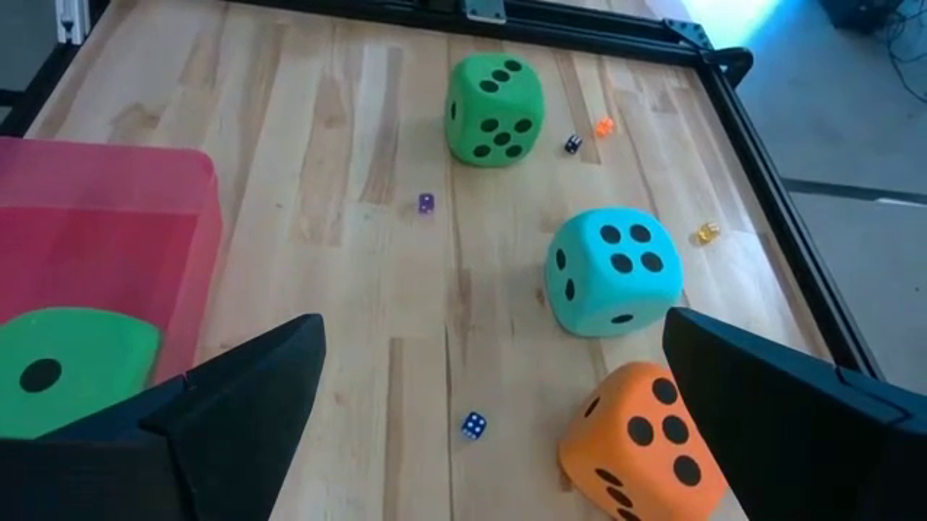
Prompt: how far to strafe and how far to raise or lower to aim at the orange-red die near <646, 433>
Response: 9.8 centimeters to the right / 13.8 centimeters down.

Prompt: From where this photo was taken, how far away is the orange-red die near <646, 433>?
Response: About 27.6 centimeters.

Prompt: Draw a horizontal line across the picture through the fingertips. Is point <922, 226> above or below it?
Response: Above.

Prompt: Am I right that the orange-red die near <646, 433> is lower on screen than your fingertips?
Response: Yes.

